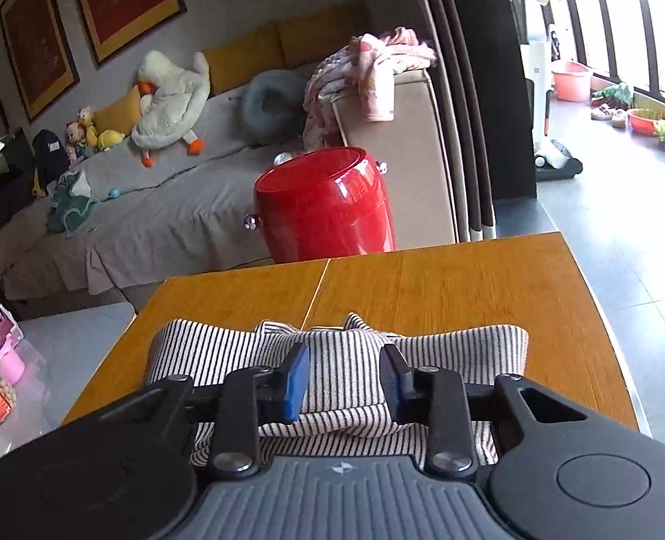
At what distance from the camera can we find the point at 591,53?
2.506 m

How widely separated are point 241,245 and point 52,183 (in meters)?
1.886

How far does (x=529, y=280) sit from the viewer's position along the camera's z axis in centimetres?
31.6

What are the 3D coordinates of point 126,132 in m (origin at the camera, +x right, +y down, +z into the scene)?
(-1.156, -0.762, 1.746)

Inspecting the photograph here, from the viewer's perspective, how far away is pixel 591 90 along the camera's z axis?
250.6cm

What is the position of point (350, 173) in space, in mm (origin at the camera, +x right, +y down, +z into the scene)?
(32, -172, 647)

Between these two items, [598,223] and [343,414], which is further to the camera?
[598,223]

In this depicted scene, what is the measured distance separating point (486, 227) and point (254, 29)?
4.409ft

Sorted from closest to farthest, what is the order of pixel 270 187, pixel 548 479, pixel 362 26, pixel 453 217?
1. pixel 548 479
2. pixel 270 187
3. pixel 453 217
4. pixel 362 26

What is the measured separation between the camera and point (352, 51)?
82.4cm

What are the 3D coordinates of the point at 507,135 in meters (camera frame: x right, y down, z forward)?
(0.669, -0.518, 1.252)

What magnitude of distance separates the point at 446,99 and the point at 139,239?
1.105 metres

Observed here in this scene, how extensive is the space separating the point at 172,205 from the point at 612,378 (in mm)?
1294

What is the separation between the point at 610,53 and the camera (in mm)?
2148

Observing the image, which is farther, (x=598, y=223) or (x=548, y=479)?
(x=598, y=223)

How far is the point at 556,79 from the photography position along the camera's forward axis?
2.595 m

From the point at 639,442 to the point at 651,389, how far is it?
0.948 meters

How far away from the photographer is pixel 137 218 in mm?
1258

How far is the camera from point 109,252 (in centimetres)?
127.0

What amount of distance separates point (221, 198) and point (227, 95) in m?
0.692

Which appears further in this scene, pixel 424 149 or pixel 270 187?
pixel 424 149

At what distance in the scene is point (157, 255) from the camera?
3.994 ft

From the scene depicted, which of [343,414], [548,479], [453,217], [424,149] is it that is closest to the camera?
[548,479]
